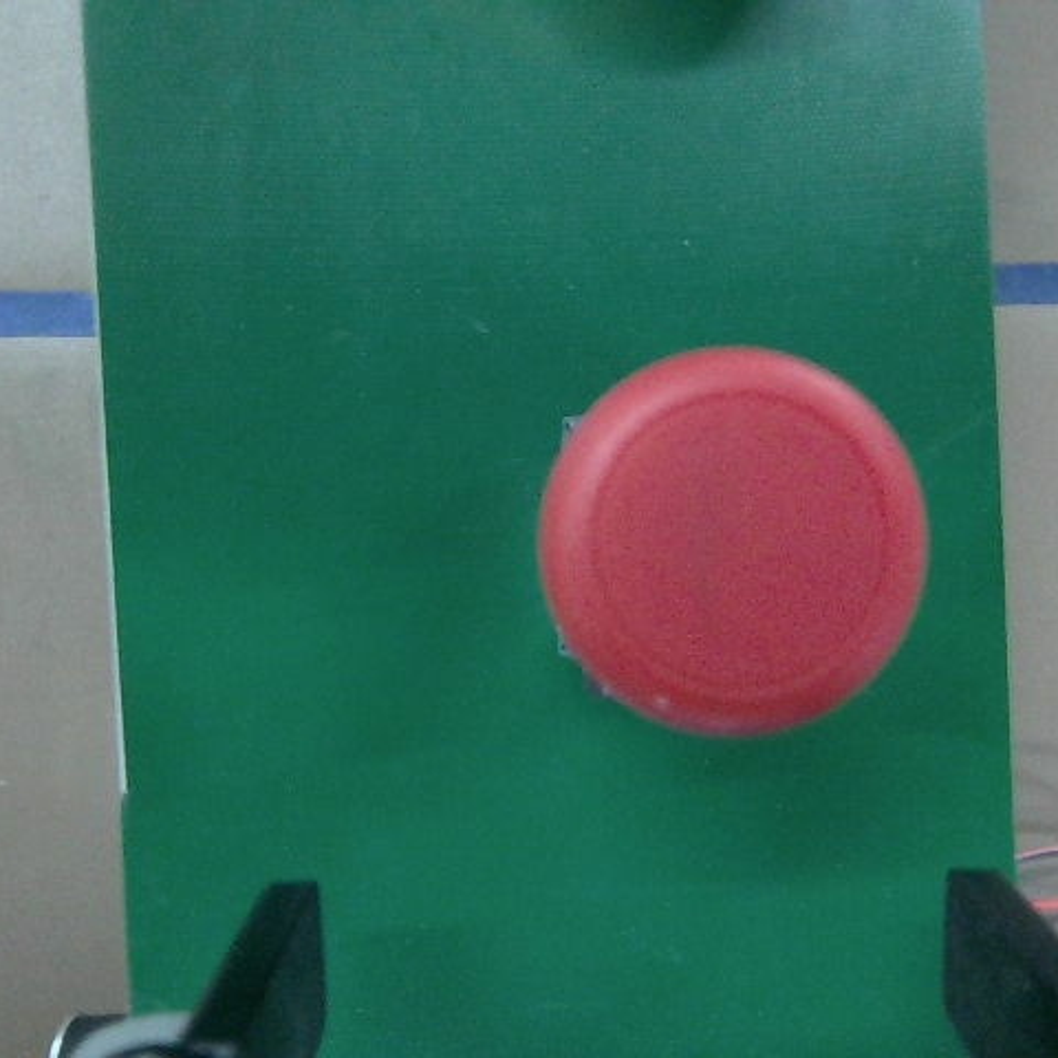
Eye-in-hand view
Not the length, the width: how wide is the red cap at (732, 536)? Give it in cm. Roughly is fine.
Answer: About 6 cm, judging by the image.
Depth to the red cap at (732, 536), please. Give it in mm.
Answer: It's roughly 144 mm from the lens.
